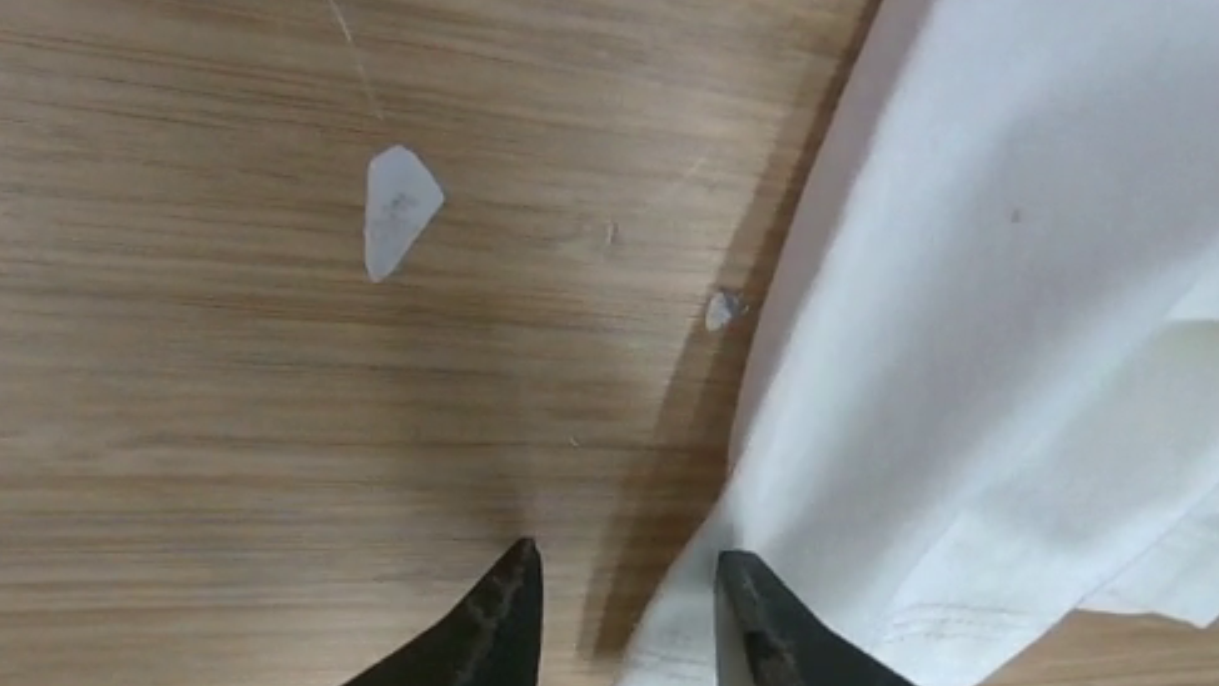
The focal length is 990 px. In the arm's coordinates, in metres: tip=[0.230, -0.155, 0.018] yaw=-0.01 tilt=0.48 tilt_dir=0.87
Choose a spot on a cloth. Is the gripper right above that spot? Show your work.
Cloth: at (1117, 261)
Spot straight below the gripper: (617, 538)
Gap right in the picture ≈ 0.066 m
Gap up in the picture ≈ 0.046 m
Picture right, in the arm's axes = (cos(yaw), sin(yaw)) = (cos(-0.01), sin(-0.01)) = (1.000, -0.010)
Picture up, in the arm's axes = (-sin(yaw), cos(yaw)) = (0.010, 1.000)
Move = gap right · picture right + gap up · picture up = 0.066 · (1.000, -0.010) + 0.046 · (0.010, 1.000) = (0.066, 0.045) m
Goal = tip + move = (0.230, -0.155) + (0.066, 0.045) = (0.296, -0.110) m
Length of the move = √(0.066² + 0.045²) = 0.080 m
Lined up (within 0.02 m)? 0.080 ≥ 0.02, so no
